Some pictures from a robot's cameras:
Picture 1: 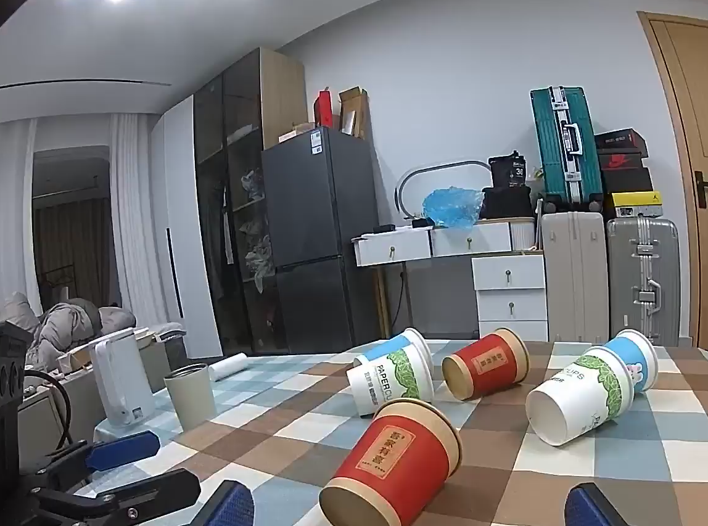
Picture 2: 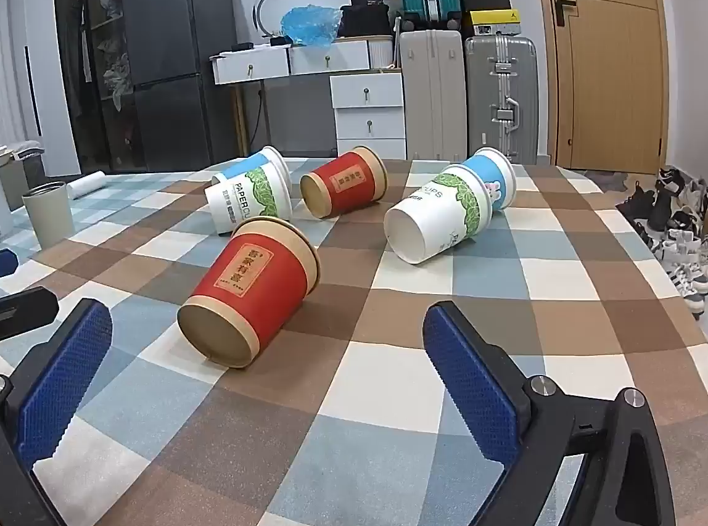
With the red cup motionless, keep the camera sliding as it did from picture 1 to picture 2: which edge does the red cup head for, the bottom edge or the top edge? the top edge
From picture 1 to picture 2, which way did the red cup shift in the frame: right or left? left
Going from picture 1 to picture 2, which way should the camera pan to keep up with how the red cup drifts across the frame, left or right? left
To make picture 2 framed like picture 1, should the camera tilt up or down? up
